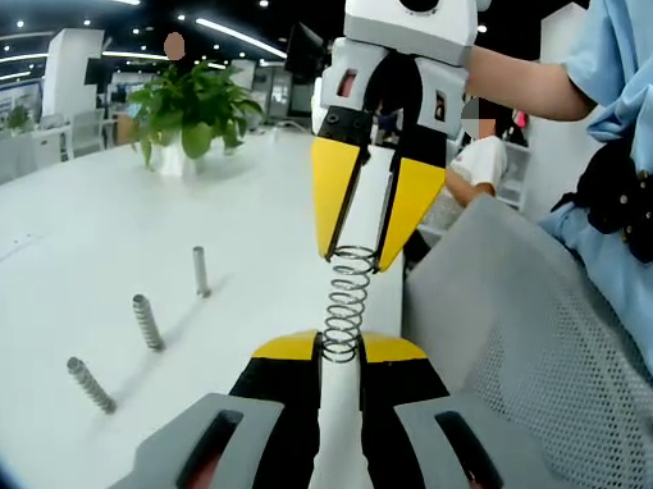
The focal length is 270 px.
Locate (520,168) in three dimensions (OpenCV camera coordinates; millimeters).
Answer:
(1500, -547, 1642)

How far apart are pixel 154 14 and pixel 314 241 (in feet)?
17.941

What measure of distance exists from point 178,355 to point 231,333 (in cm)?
5.7

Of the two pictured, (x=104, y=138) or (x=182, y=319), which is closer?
(x=182, y=319)

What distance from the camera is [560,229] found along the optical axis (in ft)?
0.566

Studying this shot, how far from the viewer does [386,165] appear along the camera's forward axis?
108.8 cm

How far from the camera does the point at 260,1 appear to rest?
2.892 meters

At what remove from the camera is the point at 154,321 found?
190 mm

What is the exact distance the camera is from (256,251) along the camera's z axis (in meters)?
0.373

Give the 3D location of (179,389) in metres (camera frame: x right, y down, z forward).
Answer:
(-0.116, 0.119, 0.171)

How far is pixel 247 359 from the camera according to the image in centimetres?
21.7

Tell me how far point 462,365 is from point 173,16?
569.3 cm

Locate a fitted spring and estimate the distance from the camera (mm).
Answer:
(147, 321), 182 mm

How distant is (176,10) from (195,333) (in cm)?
536.8

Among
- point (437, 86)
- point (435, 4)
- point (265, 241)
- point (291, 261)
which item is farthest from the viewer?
point (265, 241)

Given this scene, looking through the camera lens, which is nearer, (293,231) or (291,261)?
(291,261)

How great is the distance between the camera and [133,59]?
3.467m

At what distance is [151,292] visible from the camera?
257 mm
